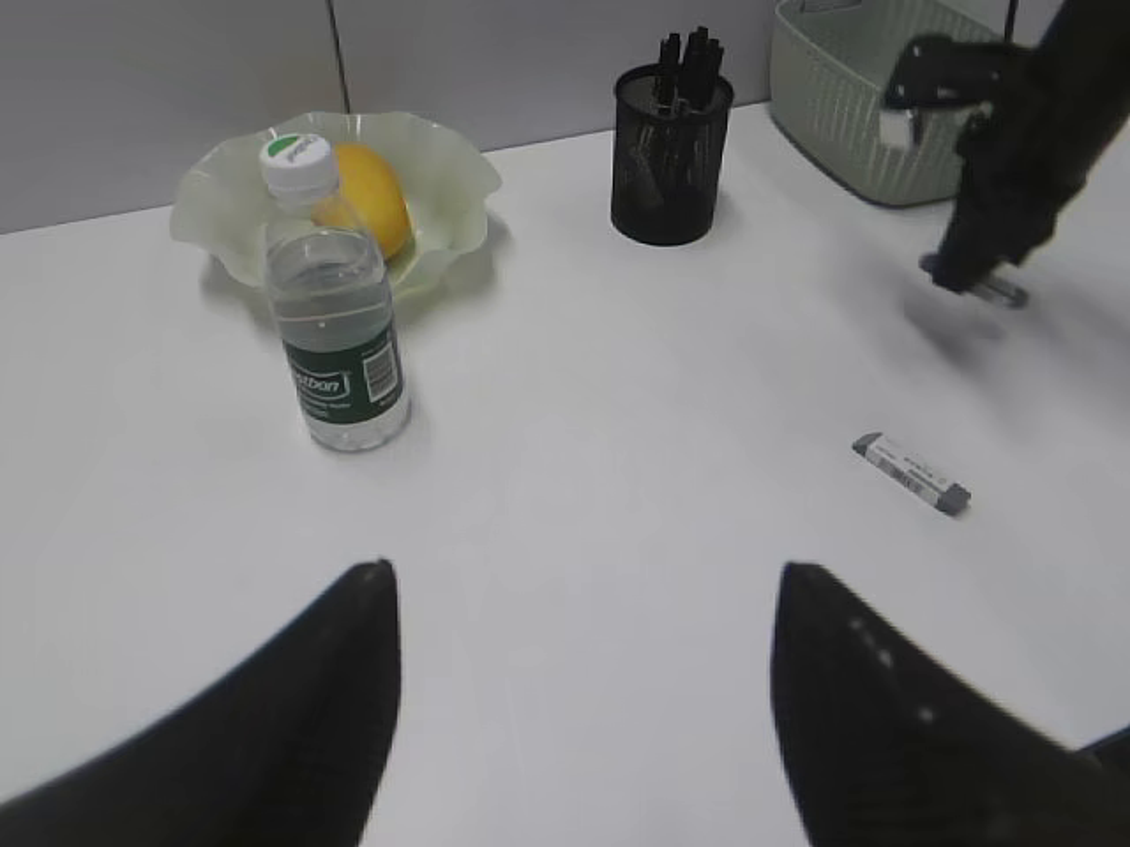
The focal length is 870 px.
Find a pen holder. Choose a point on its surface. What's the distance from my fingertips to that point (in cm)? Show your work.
Where the fingertips would meet: pixel (582, 620), depth ≈ 12.0 cm
Pen holder: pixel (664, 154), depth ≈ 58.6 cm
Ahead = object depth − fingertip depth = 58.6 − 12.0 = 46.6 cm
Right of the fingertips ≈ 6.4 cm
Down from the fingertips ≈ -19.2 cm
Distance = √(ahead² + right² + down²) = √(46.6² + 6.4² + (-19.2)²) = 50.8 cm
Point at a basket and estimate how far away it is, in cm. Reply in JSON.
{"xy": [830, 127], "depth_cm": 69.0}
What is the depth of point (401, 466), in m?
0.478
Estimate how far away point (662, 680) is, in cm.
39.1
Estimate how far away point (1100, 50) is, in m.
0.401
